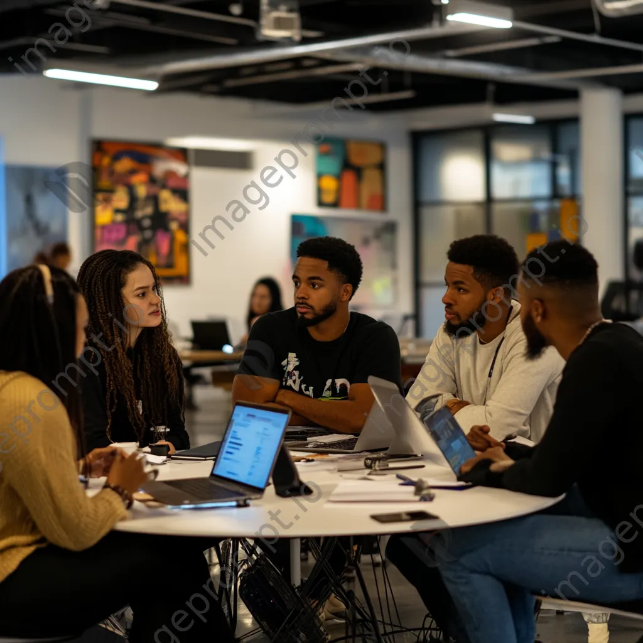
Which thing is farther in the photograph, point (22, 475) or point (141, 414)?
point (141, 414)

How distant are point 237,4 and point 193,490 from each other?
23.0 ft

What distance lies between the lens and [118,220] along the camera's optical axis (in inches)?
434

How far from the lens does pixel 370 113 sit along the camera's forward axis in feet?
44.2

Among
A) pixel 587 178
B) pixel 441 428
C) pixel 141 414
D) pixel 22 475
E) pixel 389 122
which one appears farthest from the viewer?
pixel 389 122

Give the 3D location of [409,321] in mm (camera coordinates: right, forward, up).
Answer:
(1224, 13555, -4)

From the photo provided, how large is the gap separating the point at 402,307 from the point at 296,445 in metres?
10.7

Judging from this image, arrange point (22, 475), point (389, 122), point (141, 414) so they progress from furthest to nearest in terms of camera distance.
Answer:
point (389, 122)
point (141, 414)
point (22, 475)

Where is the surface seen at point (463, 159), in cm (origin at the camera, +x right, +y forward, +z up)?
(194, 1341, 222)

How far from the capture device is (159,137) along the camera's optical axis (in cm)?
1138

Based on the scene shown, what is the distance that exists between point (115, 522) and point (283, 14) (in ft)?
18.6

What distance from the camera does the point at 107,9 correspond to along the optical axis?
8.33 meters

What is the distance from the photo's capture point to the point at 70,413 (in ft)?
7.39

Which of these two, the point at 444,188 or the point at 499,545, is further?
the point at 444,188

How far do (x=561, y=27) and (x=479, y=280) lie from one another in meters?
6.71

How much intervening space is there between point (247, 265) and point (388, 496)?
974 centimetres

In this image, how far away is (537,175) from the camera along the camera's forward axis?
1284 cm

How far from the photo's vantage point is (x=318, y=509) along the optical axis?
2.28 meters

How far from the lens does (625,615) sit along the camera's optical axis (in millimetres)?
2385

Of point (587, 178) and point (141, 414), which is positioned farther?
point (587, 178)

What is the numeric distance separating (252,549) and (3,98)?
8173 millimetres

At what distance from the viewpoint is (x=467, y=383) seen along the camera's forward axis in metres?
3.40

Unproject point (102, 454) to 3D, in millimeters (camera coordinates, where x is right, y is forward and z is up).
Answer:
(-606, 2697, -368)
